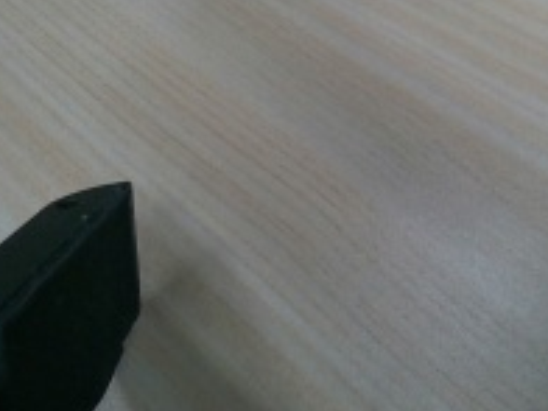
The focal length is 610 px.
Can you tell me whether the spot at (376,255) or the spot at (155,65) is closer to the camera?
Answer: The spot at (376,255).
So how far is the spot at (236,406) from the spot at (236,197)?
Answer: 3.7 centimeters.
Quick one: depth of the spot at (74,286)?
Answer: 6.7 centimeters.
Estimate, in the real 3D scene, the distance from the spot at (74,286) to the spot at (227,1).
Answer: 8.8 centimeters.
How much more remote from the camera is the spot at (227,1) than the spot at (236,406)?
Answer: 3.6 centimeters.
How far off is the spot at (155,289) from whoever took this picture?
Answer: 10.9 centimeters.
